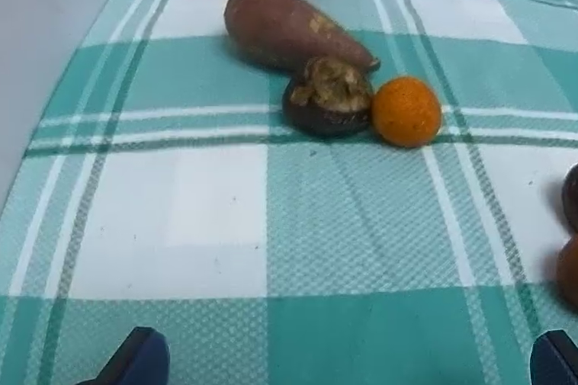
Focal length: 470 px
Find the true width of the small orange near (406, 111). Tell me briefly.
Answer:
My estimate is 3.1 centimeters.
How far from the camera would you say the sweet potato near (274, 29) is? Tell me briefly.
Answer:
22.4 centimeters, roughly.
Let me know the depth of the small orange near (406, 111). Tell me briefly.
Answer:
I'd say 19.8 centimeters.
